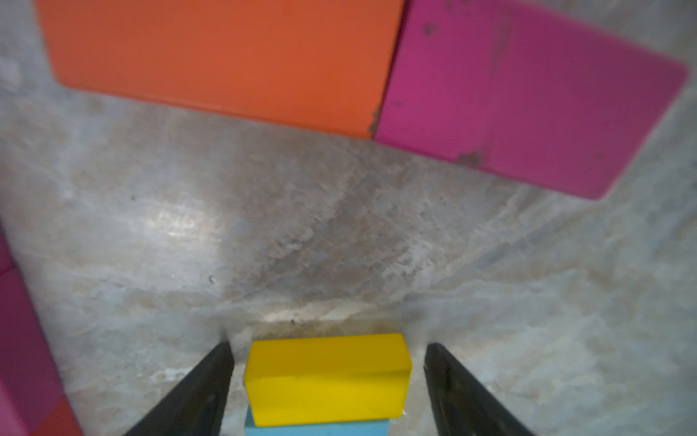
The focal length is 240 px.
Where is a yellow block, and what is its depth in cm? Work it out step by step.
Pixel: (313, 380)
Edges: (244, 384), (408, 375)
Size in the image = sqrt((408 - 244)^2 + (384 - 375)^2) = 164 px
True size ≈ 5.5 cm
Depth = focal length * true size / size in the image = 240 * 5.5 / 164 = 8.0 cm
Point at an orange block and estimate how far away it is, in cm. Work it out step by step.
Pixel: (279, 61)
Edges: (52, 68), (388, 68)
Size in the image = 388 - 52 = 336 px
True size ≈ 6.3 cm
Depth = focal length * true size / size in the image = 240 * 6.3 / 336 = 4.5 cm
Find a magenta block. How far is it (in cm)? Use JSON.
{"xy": [519, 94], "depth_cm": 5.3}
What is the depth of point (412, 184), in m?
0.074
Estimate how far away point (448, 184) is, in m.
0.075
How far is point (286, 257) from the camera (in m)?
0.082
